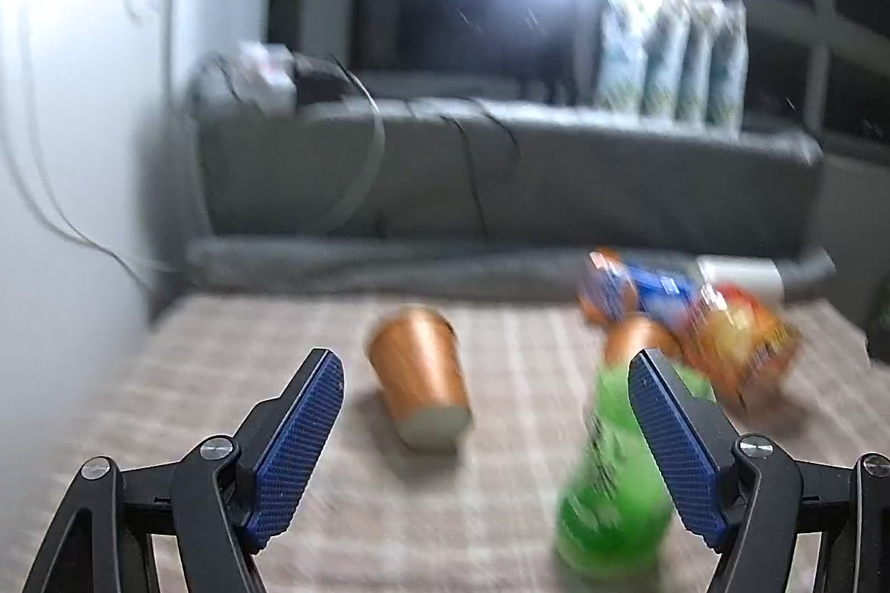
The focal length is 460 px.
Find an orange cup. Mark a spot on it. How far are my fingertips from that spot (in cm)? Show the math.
Where the fingertips would meet: at (485, 353), depth ≈ 13.1 cm
Orange cup: at (413, 344), depth ≈ 31.5 cm
Forward = object depth - fingertip depth = 31.5 - 13.1 = 18.4 cm
Right of the fingertips ≈ -5.1 cm
Down from the fingertips ≈ 4.3 cm
Distance = √(forward² + right² + down²) = √(18.4² + (-5.1)² + 4.3²) = 19.6 cm
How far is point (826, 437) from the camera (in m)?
0.283
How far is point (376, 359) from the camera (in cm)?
32.3
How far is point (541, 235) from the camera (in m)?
0.536
